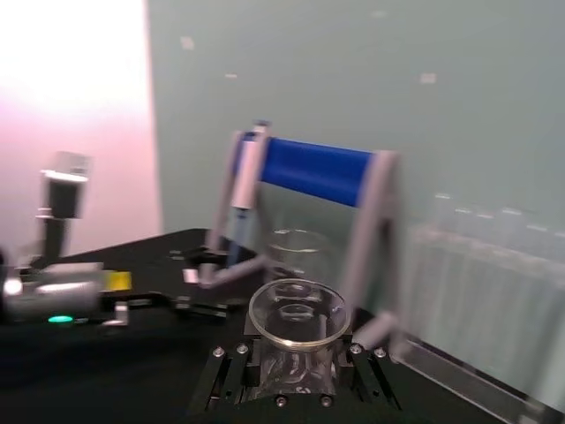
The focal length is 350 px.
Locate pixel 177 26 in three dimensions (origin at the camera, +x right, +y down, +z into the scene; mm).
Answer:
(-246, -449, 831)

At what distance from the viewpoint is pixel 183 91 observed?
0.873 meters

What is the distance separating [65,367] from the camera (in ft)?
1.381

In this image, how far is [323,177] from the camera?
0.462m

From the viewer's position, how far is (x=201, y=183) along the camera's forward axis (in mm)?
893

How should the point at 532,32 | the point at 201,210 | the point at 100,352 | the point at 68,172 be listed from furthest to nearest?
the point at 201,210, the point at 100,352, the point at 532,32, the point at 68,172

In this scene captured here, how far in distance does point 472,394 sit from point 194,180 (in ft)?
2.446

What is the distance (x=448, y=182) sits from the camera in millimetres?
441

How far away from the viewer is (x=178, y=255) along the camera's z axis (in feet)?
1.389

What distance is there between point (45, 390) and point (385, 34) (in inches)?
23.75

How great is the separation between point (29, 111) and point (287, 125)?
2.143 feet

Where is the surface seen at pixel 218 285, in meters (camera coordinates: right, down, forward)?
(-0.112, 0.133, 0.630)

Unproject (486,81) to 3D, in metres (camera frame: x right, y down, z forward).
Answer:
(0.232, -0.147, 0.387)

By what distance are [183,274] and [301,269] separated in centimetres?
19.0

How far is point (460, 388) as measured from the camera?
0.413 metres

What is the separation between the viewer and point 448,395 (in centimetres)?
40.5

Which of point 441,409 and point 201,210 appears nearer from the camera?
point 441,409

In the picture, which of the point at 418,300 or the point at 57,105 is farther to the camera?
the point at 57,105

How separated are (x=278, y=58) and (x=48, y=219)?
47.5 cm

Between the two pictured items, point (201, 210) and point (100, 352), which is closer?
point (100, 352)

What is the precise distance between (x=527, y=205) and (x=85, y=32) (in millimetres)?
993

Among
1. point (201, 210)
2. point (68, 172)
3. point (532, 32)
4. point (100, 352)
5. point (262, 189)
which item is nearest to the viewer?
point (68, 172)

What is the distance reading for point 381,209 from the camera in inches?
16.17
